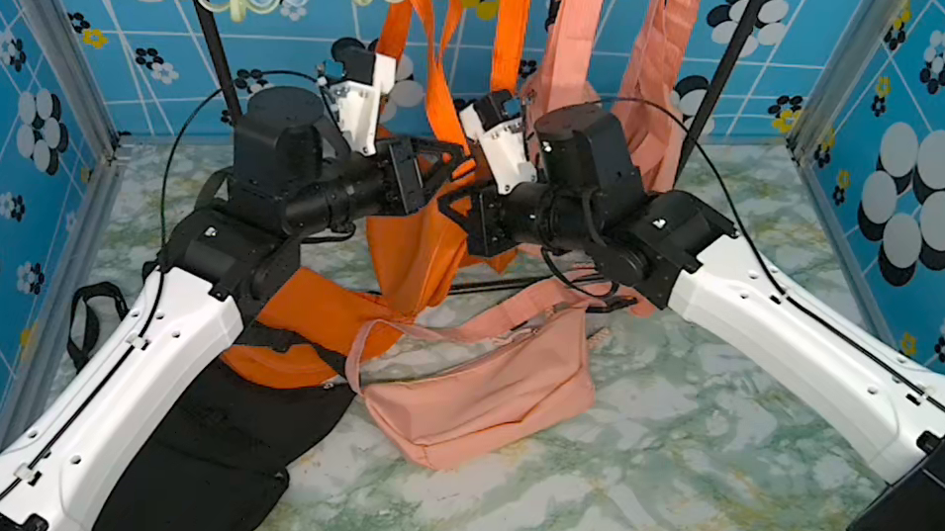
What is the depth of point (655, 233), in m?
0.54
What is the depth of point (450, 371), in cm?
95.0
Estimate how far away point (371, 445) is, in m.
0.90
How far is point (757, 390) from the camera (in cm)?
94.4
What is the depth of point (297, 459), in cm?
89.2
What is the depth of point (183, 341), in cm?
48.0
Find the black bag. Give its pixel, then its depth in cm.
(230, 449), 88.0 cm
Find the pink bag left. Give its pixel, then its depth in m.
(439, 414), 0.876 m
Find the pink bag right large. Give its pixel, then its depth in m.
(565, 81), 0.785 m
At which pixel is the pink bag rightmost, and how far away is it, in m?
(654, 78), 0.872 m
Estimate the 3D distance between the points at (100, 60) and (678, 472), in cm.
101.2
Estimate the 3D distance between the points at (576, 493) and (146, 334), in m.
0.60
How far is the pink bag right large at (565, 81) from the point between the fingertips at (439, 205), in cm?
19.2
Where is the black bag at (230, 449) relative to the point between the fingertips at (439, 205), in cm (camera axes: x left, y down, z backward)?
24.8, 29.5, -11.9
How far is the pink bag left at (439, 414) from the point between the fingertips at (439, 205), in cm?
27.7
